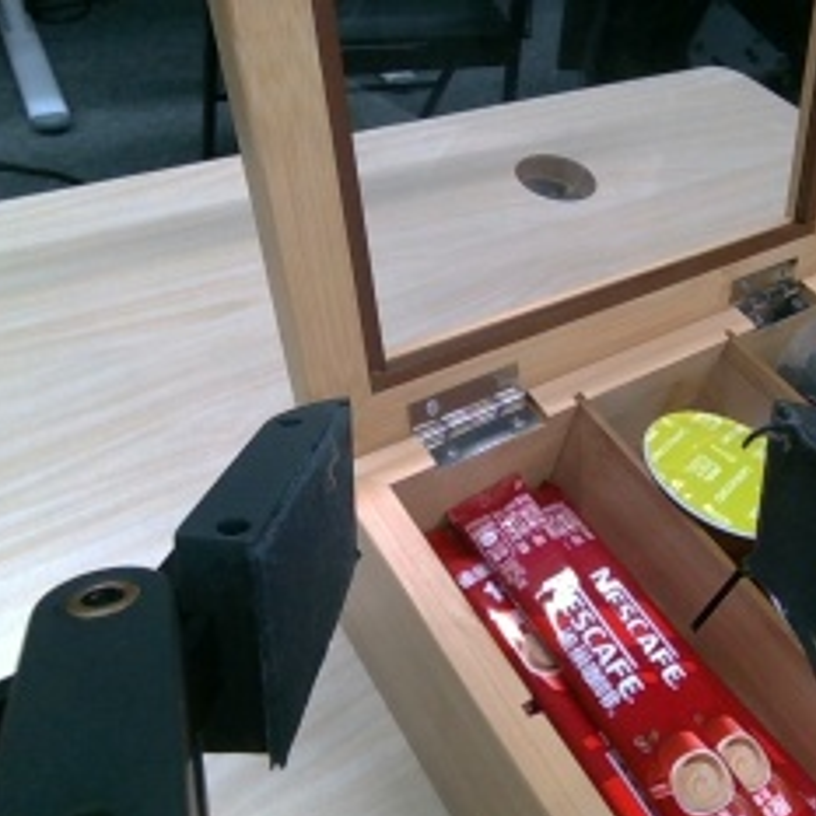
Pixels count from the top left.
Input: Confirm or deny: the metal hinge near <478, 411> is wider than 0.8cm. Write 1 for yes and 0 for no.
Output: 1
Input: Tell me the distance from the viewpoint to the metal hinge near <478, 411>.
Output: roughly 22.4cm
